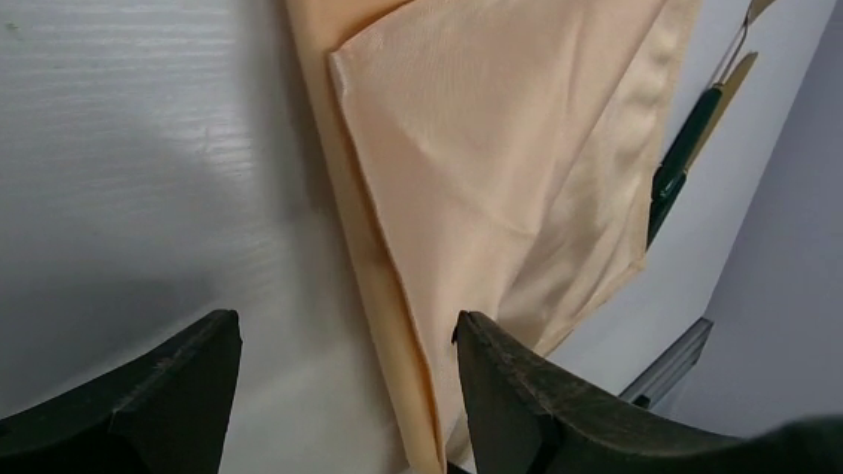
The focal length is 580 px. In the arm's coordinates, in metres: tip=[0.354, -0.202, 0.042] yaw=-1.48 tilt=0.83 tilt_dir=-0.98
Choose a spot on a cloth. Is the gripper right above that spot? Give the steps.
Cloth: at (504, 49)
Spot straight below the gripper: (271, 270)
Offset right in the image ≈ 0.096 m
Offset up in the image ≈ 0.051 m
Image right, in the arm's axes = (cos(yaw), sin(yaw)) = (cos(-1.48), sin(-1.48)) = (0.091, -0.996)
Image up, in the arm's axes = (-sin(yaw), cos(yaw)) = (0.996, 0.091)
Move = offset right × image right + offset up × image up = 0.096 × (0.091, -0.996) + 0.051 × (0.996, 0.091) = (0.060, -0.091) m
Target = tip + move = (0.354, -0.202) + (0.060, -0.091) = (0.414, -0.293) m
Distance to move = √(0.060² + (-0.091)²) = 0.109 m
Lined up (within 0.02 m)? 0.109 ≥ 0.02, so no
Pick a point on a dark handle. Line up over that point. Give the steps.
Dark handle: at (685, 143)
Spot straight below the gripper: (271, 270)
Offset right in the image ≈ 0.318 m
Offset up in the image ≈ -0.038 m (as if seen from straight overhead; perspective puts the point's pixel above the landing spot)
Image right, in the arm's axes = (cos(yaw), sin(yaw)) = (cos(-1.48), sin(-1.48)) = (0.091, -0.996)
Image up, in the arm's axes = (-sin(yaw), cos(yaw)) = (0.996, 0.091)
Move = offset right × image right + offset up × image up = 0.318 × (0.091, -0.996) + (-0.038) × (0.996, 0.091) = (-0.009, -0.320) m
Target = tip + move = (0.354, -0.202) + (-0.009, -0.320) = (0.345, -0.522) m
Distance to move = √((-0.009)² + (-0.320)²) = 0.320 m
Lined up before moving (within 0.02 m)? 0.320 ≥ 0.02, so no
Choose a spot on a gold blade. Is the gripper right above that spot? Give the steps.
Gold blade: at (729, 90)
Spot straight below the gripper: (271, 270)
Offset right in the image ≈ 0.384 m
Offset up in the image ≈ -0.015 m (as if seen from straight overhead; perspective puts the point's pixel above the landing spot)
Image right, in the arm's axes = (cos(yaw), sin(yaw)) = (cos(-1.48), sin(-1.48)) = (0.091, -0.996)
Image up, in the arm's axes = (-sin(yaw), cos(yaw)) = (0.996, 0.091)
Move = offset right × image right + offset up × image up = 0.384 × (0.091, -0.996) + (-0.015) × (0.996, 0.091) = (0.020, -0.384) m
Target = tip + move = (0.354, -0.202) + (0.020, -0.384) = (0.374, -0.586) m
Distance to move = √(0.020² + (-0.384)²) = 0.385 m
Lined up (within 0.02 m)? 0.385 ≥ 0.02, so no
